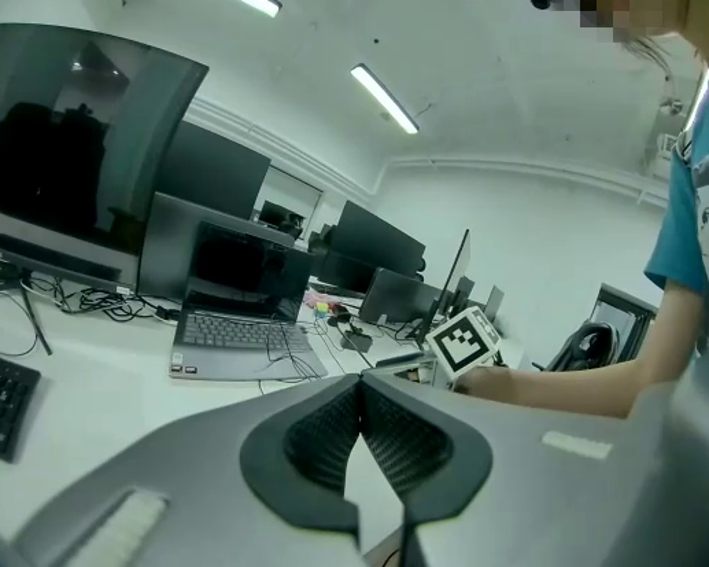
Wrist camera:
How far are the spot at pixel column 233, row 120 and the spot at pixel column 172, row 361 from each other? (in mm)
3046 mm.
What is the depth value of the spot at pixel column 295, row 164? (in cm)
287.5 cm.
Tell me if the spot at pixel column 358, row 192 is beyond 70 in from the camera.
Yes.
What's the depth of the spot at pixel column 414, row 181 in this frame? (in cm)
318.3 cm.
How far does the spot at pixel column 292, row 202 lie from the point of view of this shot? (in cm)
336.0 cm.
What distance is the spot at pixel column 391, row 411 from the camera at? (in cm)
8.1 cm.
